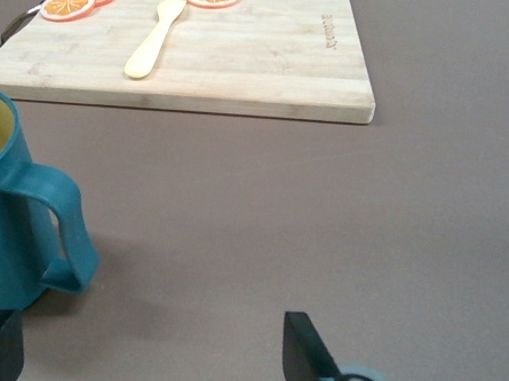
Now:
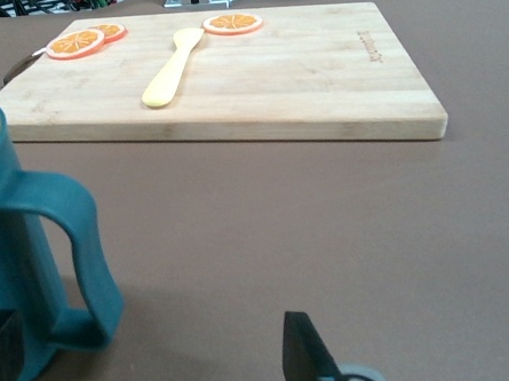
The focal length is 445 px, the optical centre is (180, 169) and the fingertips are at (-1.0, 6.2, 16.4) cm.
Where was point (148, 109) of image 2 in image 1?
[129, 79]
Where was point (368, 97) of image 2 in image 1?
[315, 83]
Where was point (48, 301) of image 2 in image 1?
[42, 252]
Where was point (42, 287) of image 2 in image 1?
[38, 243]
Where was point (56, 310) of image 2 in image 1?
[47, 260]
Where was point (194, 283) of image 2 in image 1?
[156, 236]
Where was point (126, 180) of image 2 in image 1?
[106, 142]
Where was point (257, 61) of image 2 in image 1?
[229, 38]
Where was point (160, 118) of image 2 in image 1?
[139, 89]
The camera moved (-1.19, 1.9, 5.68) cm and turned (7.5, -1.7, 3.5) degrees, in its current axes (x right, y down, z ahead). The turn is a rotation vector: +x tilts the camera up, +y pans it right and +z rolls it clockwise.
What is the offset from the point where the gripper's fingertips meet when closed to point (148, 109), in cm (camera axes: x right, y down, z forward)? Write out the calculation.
In image 1: (129, 79)
Lens distortion: small
Corrected for the turn = (129, 79) rotated by (-7.5, 1.7, -3.5) degrees = (140, 141)
Parallax in y = 141 - 109 = 32 px
Pixels from centre = 141 - 169 = -28 px
Depth = (focal length * move down - pixels from centre * move ahead) / parallax = (445 * 1.9 - (-28) * 5.68) / 32 = (845.5 - (-159.04)) / 32 = 1004.54 / 32 = 31.4 cm
Right of the camera = (x - centre x) * depth / focal length = (148 - 180) * 31.4 / 445 = -2.3 cm
Down from the camera = (y - centre y) * depth / focal length = (109 - 169) * 31.4 / 445 = -4.2 cm
Offset = (right, down, depth) - fingertips = (-2.3, -4.2, 31.4) - (-1.0, 6.2, 16.4) = (-1.3, -10.4, 15.0) cm
If I closed now, would that point be between the fingertips? no
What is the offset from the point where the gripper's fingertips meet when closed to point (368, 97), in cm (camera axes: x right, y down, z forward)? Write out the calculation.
In image 1: (315, 83)
Lens distortion: small
Corrected for the turn = (315, 83) rotated by (-7.5, 1.7, -3.5) degrees = (323, 133)
Parallax in x = 323 - 368 = -45 px
Pixels from centre = 323 - 180 = 143 px
Depth = (focal length * move right - pixels from centre * move ahead) / parallax = (445 * (-1.19) - 143 * 5.68) / (-45) = (-529.55 - 812.24) / (-45) = -1341.79 / (-45) = 29.8 cm
Right of the camera = (x - centre x) * depth / focal length = (368 - 180) * 29.8 / 445 = 12.6 cm
Down from the camera = (y - centre y) * depth / focal length = (97 - 169) * 29.8 / 445 = -4.8 cm
Offset = (right, down, depth) - fingertips = (12.6, -4.8, 29.8) - (-1.0, 6.2, 16.4) = (13.6, -11.0, 13.4) cm
If I closed now, would that point be between the fingertips? no
